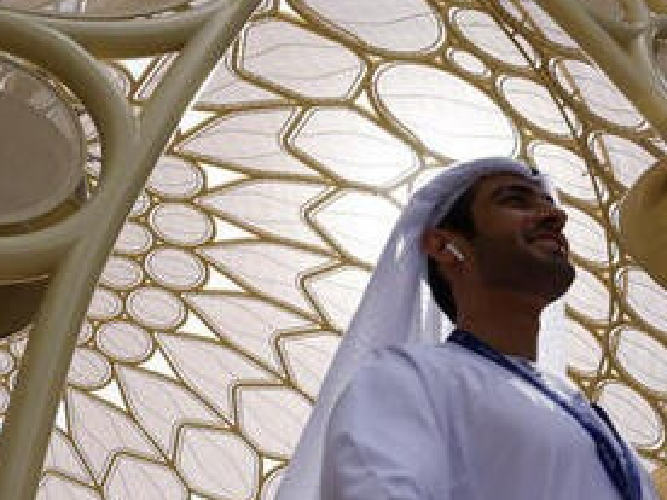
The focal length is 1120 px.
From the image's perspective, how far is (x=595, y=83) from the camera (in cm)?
2042

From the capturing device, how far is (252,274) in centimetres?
2817

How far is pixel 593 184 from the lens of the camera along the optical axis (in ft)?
76.3

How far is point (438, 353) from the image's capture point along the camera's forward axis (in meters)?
2.87

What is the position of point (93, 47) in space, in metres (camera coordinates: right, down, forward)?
(-1.48, -1.26, 6.80)

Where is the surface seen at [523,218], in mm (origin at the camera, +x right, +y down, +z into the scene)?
(521, -87, 3274)

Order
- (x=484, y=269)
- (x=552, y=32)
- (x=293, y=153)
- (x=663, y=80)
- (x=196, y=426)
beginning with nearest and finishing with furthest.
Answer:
(x=484, y=269) < (x=663, y=80) < (x=552, y=32) < (x=293, y=153) < (x=196, y=426)

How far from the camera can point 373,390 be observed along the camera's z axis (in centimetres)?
258

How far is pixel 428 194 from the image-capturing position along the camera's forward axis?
140 inches

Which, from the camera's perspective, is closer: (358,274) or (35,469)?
(35,469)

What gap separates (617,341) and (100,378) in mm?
14318

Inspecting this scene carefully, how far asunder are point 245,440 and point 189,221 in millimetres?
9034

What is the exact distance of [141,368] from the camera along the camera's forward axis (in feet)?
104

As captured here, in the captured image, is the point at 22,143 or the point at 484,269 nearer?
the point at 484,269

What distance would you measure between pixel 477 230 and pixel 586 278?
75.5 ft

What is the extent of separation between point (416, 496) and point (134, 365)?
3029 cm

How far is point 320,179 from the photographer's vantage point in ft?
81.9

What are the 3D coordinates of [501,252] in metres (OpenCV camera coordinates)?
(0.46, 0.01, 3.26)

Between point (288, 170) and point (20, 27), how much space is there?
18.6 metres

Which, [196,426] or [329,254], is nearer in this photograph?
[329,254]

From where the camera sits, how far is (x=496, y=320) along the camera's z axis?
10.7 feet

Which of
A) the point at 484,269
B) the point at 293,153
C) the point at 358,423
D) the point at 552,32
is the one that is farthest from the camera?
the point at 293,153

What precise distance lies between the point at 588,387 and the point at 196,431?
37.5 feet
